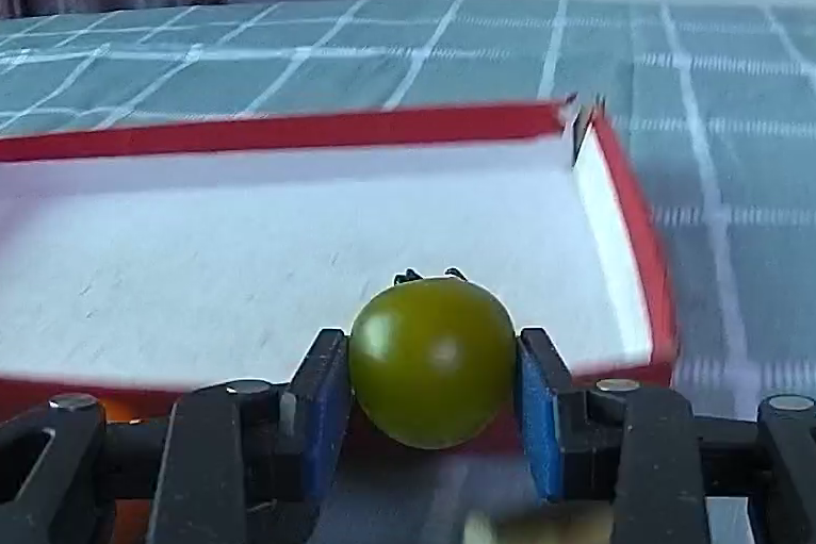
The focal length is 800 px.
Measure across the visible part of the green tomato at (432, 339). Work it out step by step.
True span ≈ 3.1 cm
Edges: (432, 277), (432, 450)
Span in pixels = 450 - 277 = 173 px
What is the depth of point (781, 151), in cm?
40.2
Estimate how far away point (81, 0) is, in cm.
117.7
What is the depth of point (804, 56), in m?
0.539
